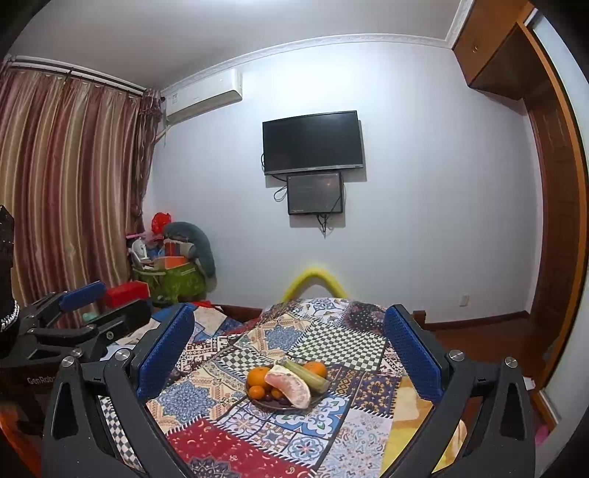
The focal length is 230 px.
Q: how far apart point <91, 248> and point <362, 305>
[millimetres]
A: 2006 mm
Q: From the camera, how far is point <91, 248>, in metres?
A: 1.367 m
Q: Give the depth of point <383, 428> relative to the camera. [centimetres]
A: 29.6 cm
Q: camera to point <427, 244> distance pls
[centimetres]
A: 141.7 cm
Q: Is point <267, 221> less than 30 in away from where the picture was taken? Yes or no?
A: no
